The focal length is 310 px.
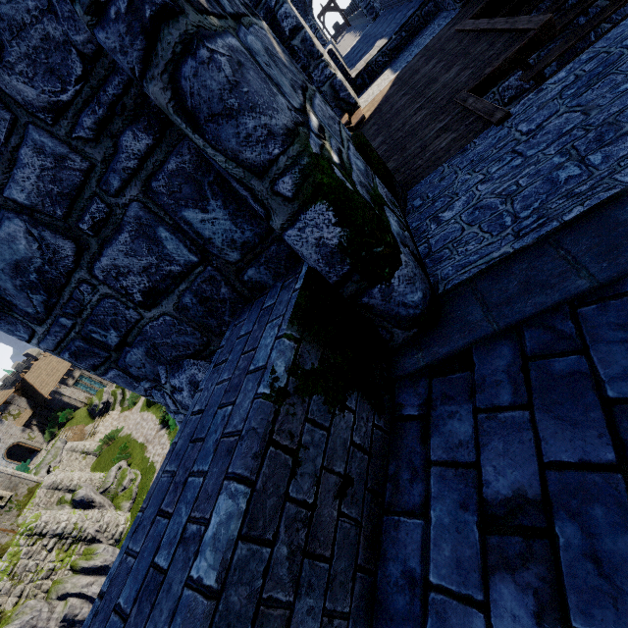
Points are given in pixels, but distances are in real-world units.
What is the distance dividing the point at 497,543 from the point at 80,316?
3400mm

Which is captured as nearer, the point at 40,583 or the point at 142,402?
the point at 40,583

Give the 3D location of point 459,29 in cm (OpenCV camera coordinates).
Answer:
(281, -548, 606)

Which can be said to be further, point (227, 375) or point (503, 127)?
point (503, 127)

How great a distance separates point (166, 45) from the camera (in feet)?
4.53

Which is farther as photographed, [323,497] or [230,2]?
[230,2]

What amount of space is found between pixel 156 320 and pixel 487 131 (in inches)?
154

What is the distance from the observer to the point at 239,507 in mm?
1322

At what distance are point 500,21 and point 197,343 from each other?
6.34 meters

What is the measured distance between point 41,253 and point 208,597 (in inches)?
101

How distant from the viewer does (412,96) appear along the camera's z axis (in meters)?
5.90

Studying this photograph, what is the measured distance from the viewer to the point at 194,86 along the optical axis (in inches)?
58.2

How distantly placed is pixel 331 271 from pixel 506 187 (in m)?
1.77

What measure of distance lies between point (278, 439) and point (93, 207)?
6.42 ft

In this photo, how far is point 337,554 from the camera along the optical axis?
5.21 feet

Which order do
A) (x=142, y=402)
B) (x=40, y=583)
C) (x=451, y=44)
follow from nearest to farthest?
(x=451, y=44)
(x=40, y=583)
(x=142, y=402)

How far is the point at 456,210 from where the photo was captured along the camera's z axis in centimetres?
296

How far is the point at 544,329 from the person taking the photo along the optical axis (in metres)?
1.83

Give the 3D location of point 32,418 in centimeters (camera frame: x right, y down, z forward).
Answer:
(-3293, 1224, 3678)

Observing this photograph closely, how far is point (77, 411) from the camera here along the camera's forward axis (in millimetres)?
37469

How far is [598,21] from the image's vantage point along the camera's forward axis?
4809 millimetres

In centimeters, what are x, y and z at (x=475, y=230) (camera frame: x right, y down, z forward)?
(135, -70, 262)

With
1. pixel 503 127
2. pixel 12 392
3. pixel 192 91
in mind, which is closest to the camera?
pixel 192 91
